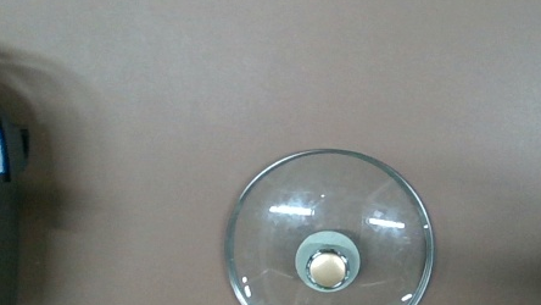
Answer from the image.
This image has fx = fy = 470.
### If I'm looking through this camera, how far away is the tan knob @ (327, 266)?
It's 48.8 centimeters away.

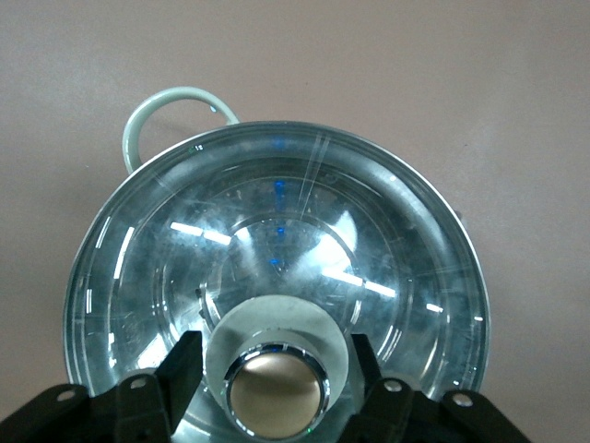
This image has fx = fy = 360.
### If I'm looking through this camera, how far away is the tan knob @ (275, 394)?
It's 14.7 centimeters away.

